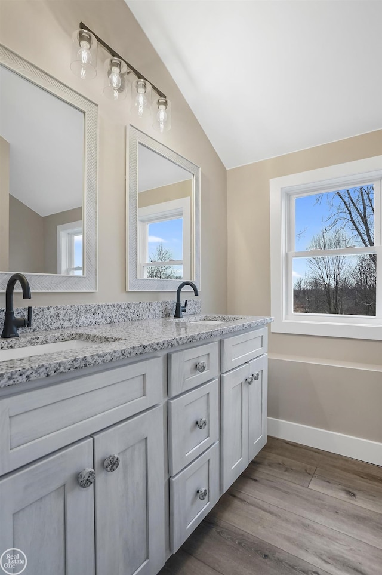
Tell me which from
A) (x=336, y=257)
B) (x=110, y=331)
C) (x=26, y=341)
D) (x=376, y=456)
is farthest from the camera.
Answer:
(x=336, y=257)

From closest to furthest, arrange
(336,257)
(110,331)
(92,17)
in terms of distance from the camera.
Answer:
(110,331), (92,17), (336,257)

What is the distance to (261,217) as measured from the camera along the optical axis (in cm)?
256

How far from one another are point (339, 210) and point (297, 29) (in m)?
1.18

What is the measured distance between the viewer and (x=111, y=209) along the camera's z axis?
1686 millimetres

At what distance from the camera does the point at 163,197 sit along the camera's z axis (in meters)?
2.04

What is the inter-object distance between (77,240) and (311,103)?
178 cm

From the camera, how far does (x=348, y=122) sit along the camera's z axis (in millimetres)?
2109

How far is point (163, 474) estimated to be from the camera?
3.61ft

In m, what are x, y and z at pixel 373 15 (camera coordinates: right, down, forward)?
(0.94, -1.40, 1.61)

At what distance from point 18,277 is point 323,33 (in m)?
2.02

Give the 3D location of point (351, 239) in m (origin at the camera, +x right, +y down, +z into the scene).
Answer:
(1.18, -0.35, 2.30)

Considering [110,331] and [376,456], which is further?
[376,456]

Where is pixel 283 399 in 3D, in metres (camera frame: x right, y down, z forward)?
(0.68, 0.82, 2.30)

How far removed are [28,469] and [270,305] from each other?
2.08 m

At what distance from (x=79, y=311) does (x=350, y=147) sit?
2.10 m

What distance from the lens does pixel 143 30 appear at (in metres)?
1.89

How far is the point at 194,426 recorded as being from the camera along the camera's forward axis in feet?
4.18

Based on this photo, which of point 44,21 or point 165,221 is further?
point 165,221

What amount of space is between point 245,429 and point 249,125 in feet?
6.85

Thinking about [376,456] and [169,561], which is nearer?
[169,561]

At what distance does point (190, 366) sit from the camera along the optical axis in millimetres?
1248

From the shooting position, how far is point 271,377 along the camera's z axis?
2344 mm
